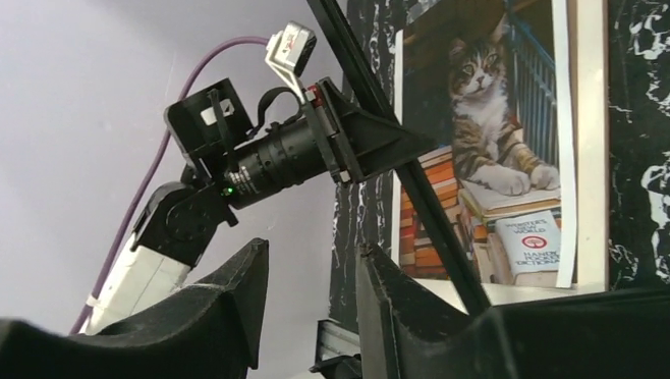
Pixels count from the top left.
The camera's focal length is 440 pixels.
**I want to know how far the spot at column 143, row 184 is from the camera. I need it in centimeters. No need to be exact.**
65 cm

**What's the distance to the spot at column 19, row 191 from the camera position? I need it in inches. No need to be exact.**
25 in

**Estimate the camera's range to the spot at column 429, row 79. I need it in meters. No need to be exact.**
0.64 m

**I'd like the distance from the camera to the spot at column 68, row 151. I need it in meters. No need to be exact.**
0.68 m

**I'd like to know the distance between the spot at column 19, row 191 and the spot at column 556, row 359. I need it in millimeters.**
783 mm

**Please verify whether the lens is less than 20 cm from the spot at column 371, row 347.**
yes

